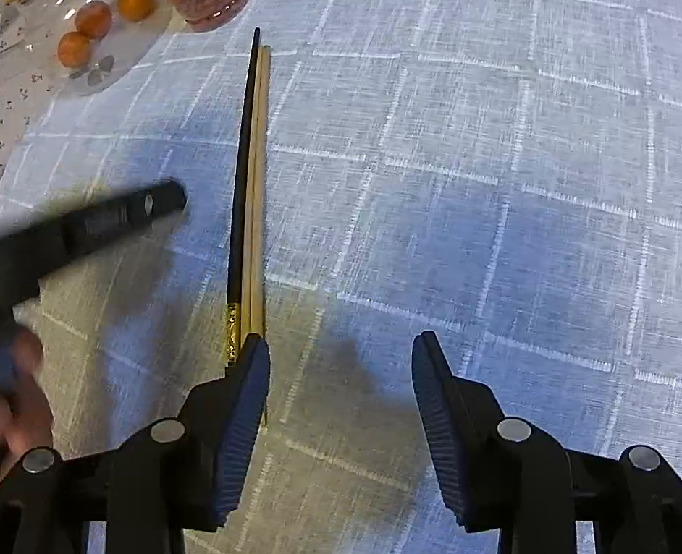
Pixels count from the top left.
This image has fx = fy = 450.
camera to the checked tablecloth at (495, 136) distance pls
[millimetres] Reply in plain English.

Along the camera's viewing axis, the checked tablecloth at (495, 136) is 209 millimetres out.

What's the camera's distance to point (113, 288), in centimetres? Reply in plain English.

Point (113, 288) is at a depth of 25.9 centimetres.

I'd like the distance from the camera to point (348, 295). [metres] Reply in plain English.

The z-distance from the camera to point (348, 295) is 0.211 metres.

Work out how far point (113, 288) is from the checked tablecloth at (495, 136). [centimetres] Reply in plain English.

Between point (113, 288) and the checked tablecloth at (495, 136), the distance is 24.2 centimetres.

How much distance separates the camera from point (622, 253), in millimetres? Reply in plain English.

Seen from the camera, point (622, 253) lies at a depth of 174 millimetres.

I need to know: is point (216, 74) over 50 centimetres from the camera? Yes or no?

No

